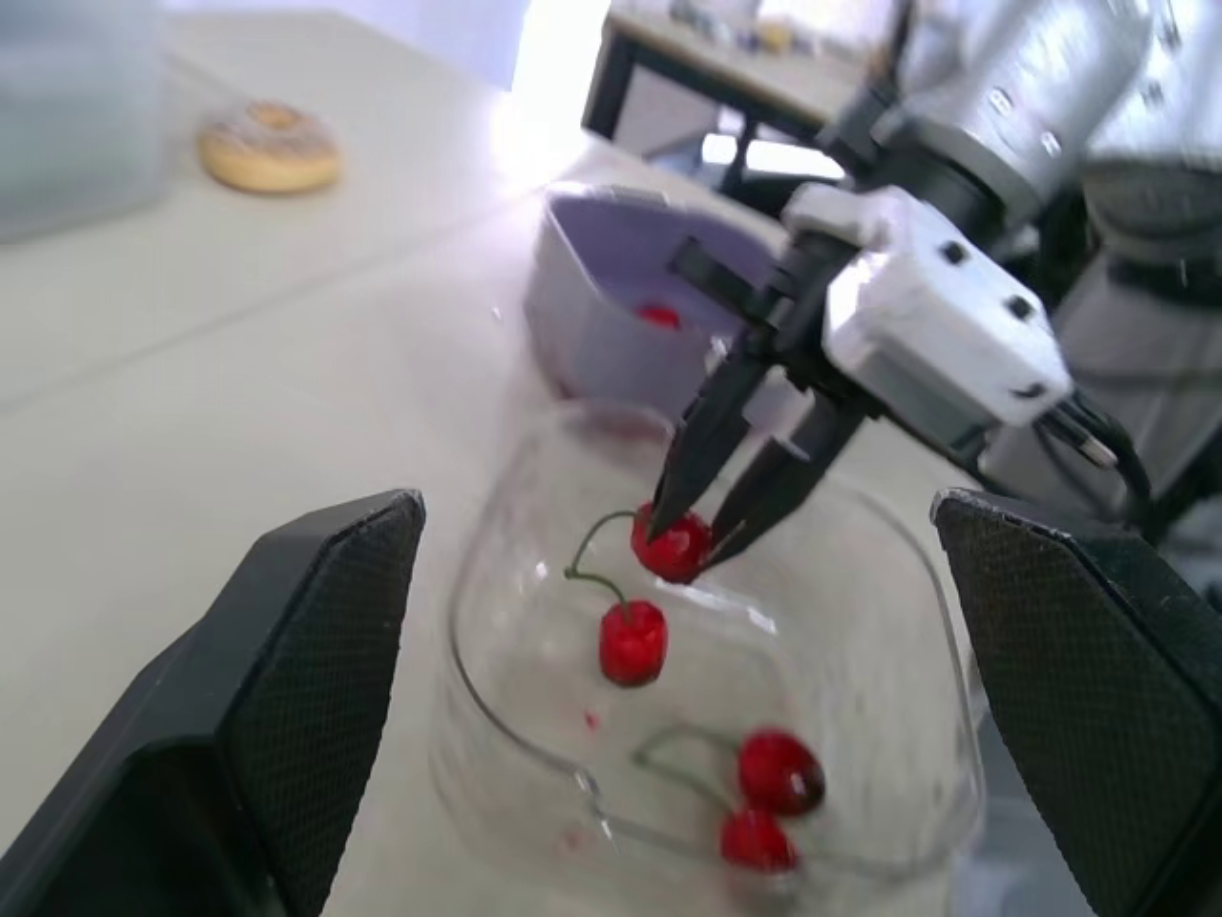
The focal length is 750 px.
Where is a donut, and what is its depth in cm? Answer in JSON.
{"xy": [270, 148], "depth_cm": 46.2}
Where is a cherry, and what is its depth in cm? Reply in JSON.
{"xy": [783, 782], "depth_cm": 24.0}
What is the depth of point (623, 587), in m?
0.310
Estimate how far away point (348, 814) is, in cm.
7.3
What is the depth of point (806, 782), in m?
0.242
